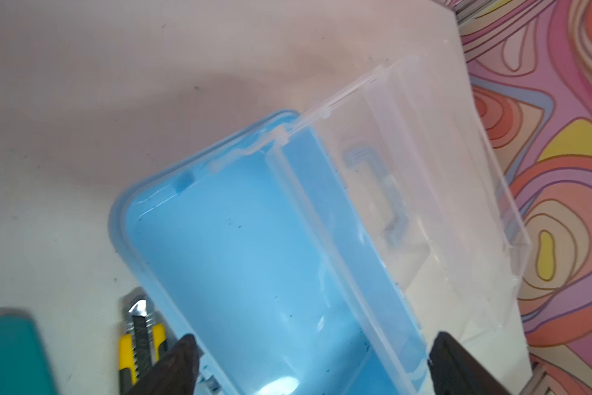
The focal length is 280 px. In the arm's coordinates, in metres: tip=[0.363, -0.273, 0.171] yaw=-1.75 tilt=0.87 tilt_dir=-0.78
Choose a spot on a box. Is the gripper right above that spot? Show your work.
Box: pixel (256, 251)
Going straight down, the gripper lands at: (196, 299)
Error right in the picture ~ 0.050 m
Error up in the picture ~ 0.037 m
Picture right, in the arm's axes = (cos(yaw), sin(yaw)) = (cos(-1.75), sin(-1.75)) = (-0.178, -0.984)
Picture up, in the arm's axes = (-sin(yaw), cos(yaw)) = (0.984, -0.178)
Move = error right * picture right + error up * picture up = 0.050 * (-0.178, -0.984) + 0.037 * (0.984, -0.178) = (0.028, -0.056) m
Target = tip + move = (0.363, -0.273) + (0.028, -0.056) = (0.391, -0.329) m
Distance to move = sqrt(0.028**2 + (-0.056)**2) = 0.063 m
Lined up (within 0.02 m)? 0.063 >= 0.02, so no
